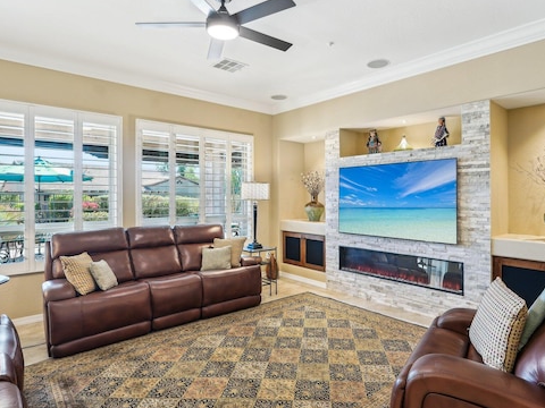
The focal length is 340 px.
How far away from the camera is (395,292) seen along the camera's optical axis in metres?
4.47

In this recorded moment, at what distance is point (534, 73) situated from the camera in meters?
3.20

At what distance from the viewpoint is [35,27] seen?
135 inches

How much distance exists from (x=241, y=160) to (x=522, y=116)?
13.4 feet

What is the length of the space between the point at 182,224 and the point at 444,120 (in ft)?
12.9

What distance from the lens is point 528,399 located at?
1.32 meters

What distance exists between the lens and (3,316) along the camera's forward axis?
267 cm

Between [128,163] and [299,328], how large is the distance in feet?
10.4

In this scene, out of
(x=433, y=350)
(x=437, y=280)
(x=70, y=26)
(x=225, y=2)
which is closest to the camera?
(x=433, y=350)

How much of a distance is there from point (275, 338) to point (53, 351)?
198 cm

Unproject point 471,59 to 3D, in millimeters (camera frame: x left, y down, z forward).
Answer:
(-2200, -1598, 3627)

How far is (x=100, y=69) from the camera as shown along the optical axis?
4483 millimetres

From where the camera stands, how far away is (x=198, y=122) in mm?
5446

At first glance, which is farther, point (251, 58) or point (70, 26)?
point (251, 58)

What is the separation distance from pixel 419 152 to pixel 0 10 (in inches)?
177

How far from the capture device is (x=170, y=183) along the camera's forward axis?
5164mm

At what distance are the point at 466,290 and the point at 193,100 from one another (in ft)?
15.1

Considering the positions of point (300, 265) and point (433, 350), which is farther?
point (300, 265)

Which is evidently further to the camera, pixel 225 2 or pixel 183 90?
pixel 183 90

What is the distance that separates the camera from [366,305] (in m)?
4.56

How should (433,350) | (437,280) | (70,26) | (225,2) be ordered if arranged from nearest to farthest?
(433,350) → (225,2) → (70,26) → (437,280)

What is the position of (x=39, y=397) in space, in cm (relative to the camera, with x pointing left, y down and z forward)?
(166, 138, 257)

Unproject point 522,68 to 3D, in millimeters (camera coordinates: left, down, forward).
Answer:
(-2510, -1360, 3271)
